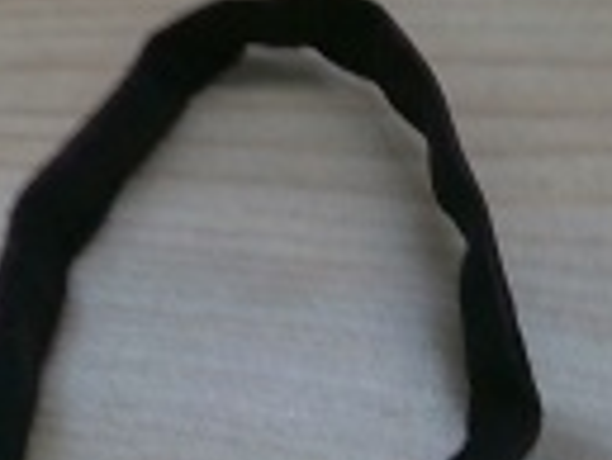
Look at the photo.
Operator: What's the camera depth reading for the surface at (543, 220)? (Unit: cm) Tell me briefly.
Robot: That's 13.1 centimetres.
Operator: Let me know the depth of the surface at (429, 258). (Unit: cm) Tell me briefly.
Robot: Roughly 12.9 centimetres.
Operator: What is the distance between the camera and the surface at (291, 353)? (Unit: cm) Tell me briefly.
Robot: Approximately 12.4 centimetres.
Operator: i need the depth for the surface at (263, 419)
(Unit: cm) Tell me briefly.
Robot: Approximately 12.1 centimetres.
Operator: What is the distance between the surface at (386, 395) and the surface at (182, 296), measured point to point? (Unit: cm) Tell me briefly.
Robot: The distance is about 2.7 centimetres.
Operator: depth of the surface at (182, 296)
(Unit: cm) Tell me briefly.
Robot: Somewhere near 12.6 centimetres.
